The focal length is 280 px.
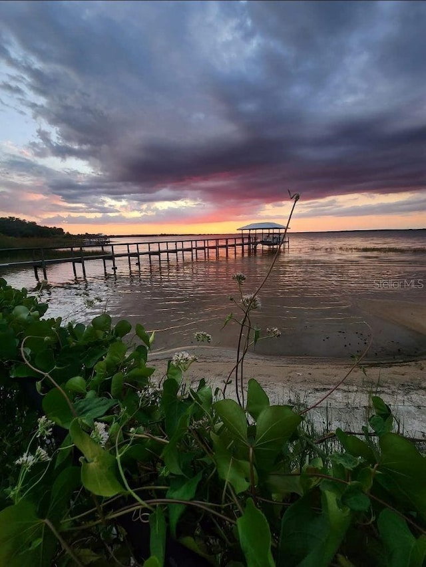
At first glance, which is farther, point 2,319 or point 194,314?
point 194,314

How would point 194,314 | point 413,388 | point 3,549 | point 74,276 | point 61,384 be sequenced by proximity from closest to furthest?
point 3,549 → point 61,384 → point 413,388 → point 194,314 → point 74,276

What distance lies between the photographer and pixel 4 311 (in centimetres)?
150

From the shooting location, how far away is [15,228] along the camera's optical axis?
5247cm

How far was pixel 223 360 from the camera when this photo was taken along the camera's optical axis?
18.6 feet

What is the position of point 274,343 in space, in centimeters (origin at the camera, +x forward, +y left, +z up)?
(675, -147, -144)

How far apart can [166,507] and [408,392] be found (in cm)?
442

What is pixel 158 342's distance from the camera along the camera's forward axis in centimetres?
692

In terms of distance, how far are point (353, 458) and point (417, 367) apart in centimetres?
580

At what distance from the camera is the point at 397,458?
17.5 inches

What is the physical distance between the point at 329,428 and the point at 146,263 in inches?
1144

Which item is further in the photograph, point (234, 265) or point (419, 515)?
point (234, 265)

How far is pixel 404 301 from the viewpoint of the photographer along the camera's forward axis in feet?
34.1

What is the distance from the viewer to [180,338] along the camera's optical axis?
23.5 feet

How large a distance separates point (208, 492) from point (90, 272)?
25.5 metres

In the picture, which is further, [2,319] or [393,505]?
[2,319]

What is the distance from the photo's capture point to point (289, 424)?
0.47m

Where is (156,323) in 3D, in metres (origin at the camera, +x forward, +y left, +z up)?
(8.43, 1.70, -1.18)

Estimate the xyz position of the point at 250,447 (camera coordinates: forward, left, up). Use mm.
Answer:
(485, -65, -281)

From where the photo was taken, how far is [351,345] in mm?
6535

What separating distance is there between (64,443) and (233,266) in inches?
916

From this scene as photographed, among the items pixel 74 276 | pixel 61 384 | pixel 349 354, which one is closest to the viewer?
pixel 61 384

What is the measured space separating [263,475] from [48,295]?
14.2m
